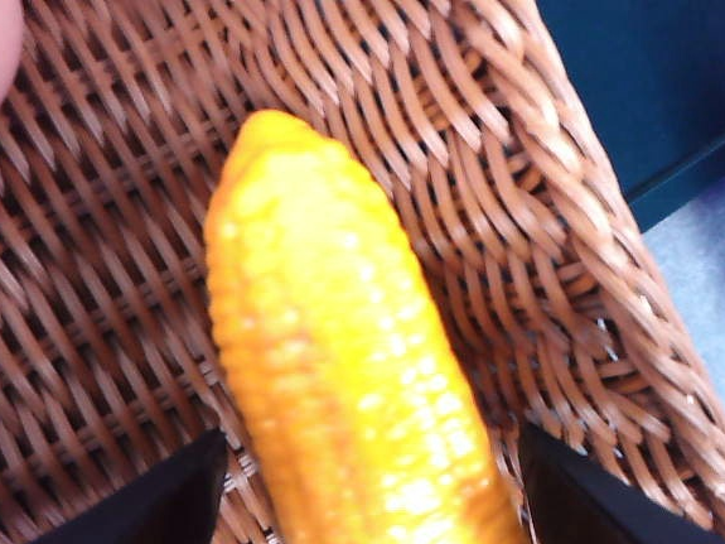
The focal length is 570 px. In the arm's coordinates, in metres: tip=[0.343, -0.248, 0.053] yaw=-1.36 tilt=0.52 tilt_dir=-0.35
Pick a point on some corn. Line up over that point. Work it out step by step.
Corn: at (354, 404)
Spot straight below the gripper: (379, 441)
Gap right in the image: about -0.011 m
Gap up in the image: about 0.011 m
Image right, in the arm's axes = (cos(yaw), sin(yaw)) = (cos(-1.36), sin(-1.36)) = (0.209, -0.978)
Image up, in the arm's axes = (-sin(yaw), cos(yaw)) = (0.978, 0.209)
Move = gap right * image right + gap up * image up = -0.011 * (0.209, -0.978) + 0.011 * (0.978, 0.209) = (0.008, 0.013) m
Goal = tip + move = (0.343, -0.248) + (0.008, 0.013) = (0.351, -0.235) m
Distance to move = sqrt(0.008^2 + 0.013^2) = 0.015 m
Lined up before the move (within 0.02 m)? 0.015 < 0.02, so yes
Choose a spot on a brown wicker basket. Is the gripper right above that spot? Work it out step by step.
Brown wicker basket: at (530, 227)
Spot straight below the gripper: (379, 441)
Gap right in the image: about 0.023 m
Gap up in the image: about 0.043 m
Image right, in the arm's axes = (cos(yaw), sin(yaw)) = (cos(-1.36), sin(-1.36)) = (0.209, -0.978)
Image up, in the arm's axes = (-sin(yaw), cos(yaw)) = (0.978, 0.209)
Move = gap right * image right + gap up * image up = 0.023 * (0.209, -0.978) + 0.043 * (0.978, 0.209) = (0.047, -0.014) m
Goal = tip + move = (0.343, -0.248) + (0.047, -0.014) = (0.390, -0.262) m
Distance to move = sqrt(0.047^2 + (-0.014)^2) = 0.049 m
Lined up (within 0.02 m)? 0.049 >= 0.02, so no
